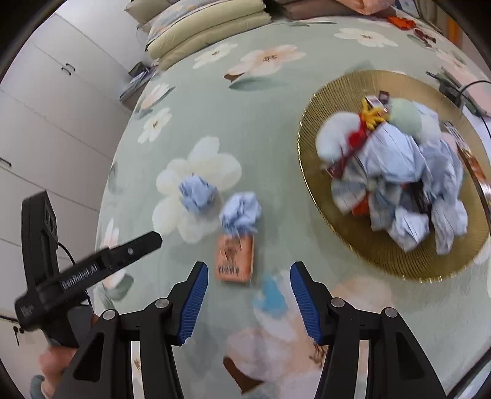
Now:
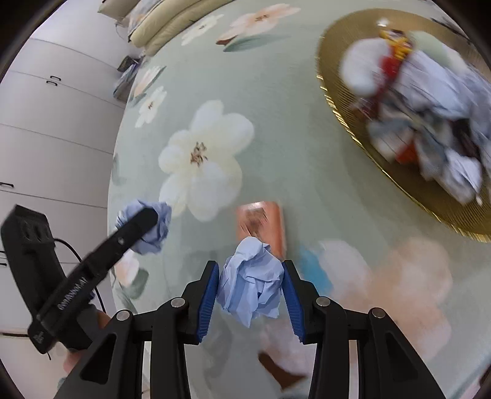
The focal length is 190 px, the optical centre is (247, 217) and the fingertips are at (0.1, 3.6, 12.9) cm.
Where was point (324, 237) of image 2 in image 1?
[285, 267]
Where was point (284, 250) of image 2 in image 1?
[251, 275]
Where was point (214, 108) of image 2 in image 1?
[211, 144]
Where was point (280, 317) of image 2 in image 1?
[245, 327]
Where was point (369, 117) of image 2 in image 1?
[333, 177]
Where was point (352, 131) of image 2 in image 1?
[314, 190]
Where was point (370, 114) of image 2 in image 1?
[334, 174]
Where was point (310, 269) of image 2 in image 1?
[270, 292]
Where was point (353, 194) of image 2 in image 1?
[312, 236]
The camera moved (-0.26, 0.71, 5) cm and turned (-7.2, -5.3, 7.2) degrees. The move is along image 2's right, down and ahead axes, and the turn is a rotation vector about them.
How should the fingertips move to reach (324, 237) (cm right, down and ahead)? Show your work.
In image 1: (285, 267)
Lens distortion: too large to triangulate
Depth ≈ 16.9 cm
Right of the camera ≈ 7.3 cm
Down from the camera ≈ 1.8 cm
Offset = (right, down, depth) - fingertips = (7.3, 1.8, 16.9) - (0.1, 3.6, 12.9) = (7.2, -1.8, 4.0) cm
Between the fingers? no
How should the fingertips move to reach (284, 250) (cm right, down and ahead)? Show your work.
In image 1: (251, 275)
Lens distortion: small
Without the rotation = (251, 275) rotated by (7.2, 5.3, -7.2) degrees = (274, 248)
Disparity in x = 274 - 284 = -10 px
Pixels from centre = 274 - 247 = 27 px
Depth = (focal length × move right - pixels from centre × move ahead) / disparity = (190 × (-0.26) - 27 × 5) / (-10) = (-49.4 - 135) / (-10) = -184.4 / (-10) = 18.4 cm
Right of the camera ≈ 3.7 cm
Down from the camera ≈ 3.3 cm
Offset = (right, down, depth) - fingertips = (3.7, 3.3, 18.4) - (0.1, 3.6, 12.9) = (3.6, -0.3, 5.5) cm
Between the fingers? no
